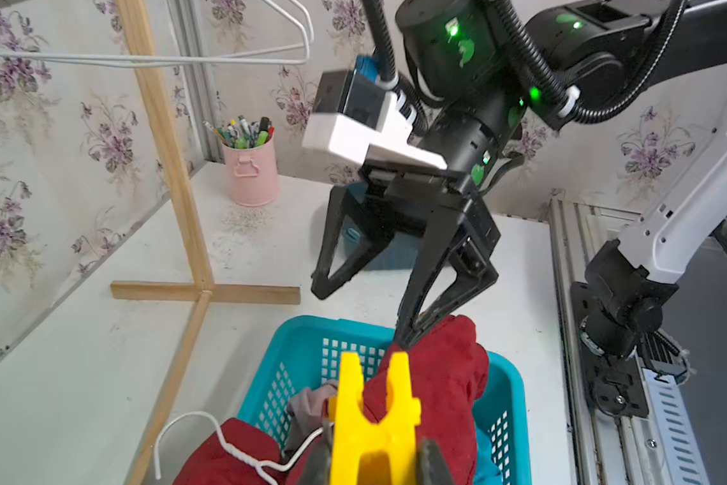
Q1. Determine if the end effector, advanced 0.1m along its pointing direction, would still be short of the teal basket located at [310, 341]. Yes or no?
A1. yes

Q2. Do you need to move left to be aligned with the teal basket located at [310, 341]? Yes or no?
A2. yes

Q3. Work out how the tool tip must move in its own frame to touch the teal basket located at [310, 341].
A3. left 0.074m, then down 0.240m, then forward 0.304m

